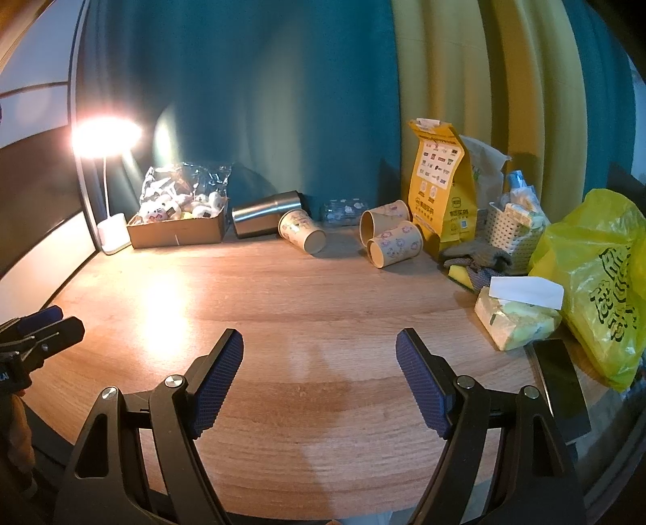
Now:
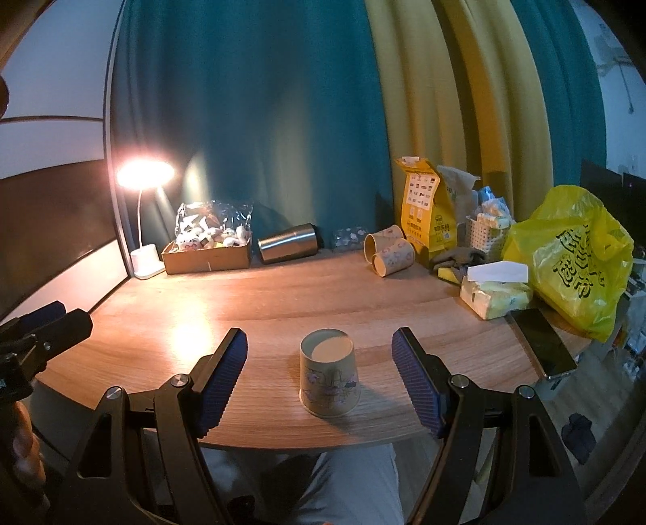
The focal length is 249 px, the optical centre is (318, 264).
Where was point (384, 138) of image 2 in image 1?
[395, 96]
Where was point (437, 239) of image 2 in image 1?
[451, 226]
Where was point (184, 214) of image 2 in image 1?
[152, 179]
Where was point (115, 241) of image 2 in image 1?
[81, 213]
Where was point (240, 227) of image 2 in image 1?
[214, 193]
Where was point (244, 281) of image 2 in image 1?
[212, 261]
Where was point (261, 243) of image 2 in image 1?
[235, 214]
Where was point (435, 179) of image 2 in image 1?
[458, 151]
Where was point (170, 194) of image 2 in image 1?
[139, 156]
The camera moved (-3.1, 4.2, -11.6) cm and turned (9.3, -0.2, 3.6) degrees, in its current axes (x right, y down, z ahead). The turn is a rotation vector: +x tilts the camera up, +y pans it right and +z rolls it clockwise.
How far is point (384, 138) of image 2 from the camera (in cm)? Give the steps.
Match in image 1: (395, 96)
Lens distortion: too large to triangulate
Depth ~ 64.7 cm
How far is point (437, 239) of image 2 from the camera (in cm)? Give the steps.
Match in image 1: (451, 226)
Lens distortion: too large to triangulate
Depth ~ 53.0 cm
